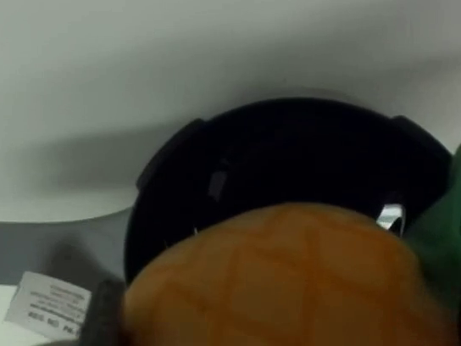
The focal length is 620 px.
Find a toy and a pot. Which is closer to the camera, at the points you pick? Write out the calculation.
Toy: pixel (293, 314), depth ≈ 14.3 cm
Pot: pixel (293, 144), depth ≈ 18.8 cm
Depths: 14.3 < 18.8
Closer to the camera: toy
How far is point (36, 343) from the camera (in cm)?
31.0
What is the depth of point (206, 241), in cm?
16.1
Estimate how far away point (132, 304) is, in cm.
16.0
